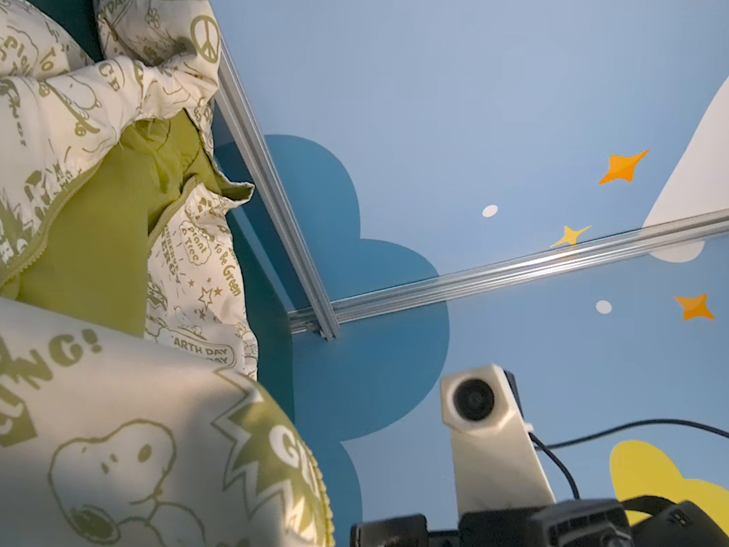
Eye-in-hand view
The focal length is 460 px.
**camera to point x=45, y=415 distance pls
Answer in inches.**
3.9

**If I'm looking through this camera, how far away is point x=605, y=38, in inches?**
24.7

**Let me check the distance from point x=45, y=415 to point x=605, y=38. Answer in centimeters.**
69.0

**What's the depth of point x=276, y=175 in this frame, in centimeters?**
65.6

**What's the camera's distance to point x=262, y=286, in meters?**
0.787

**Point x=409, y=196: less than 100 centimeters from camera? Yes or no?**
Yes.

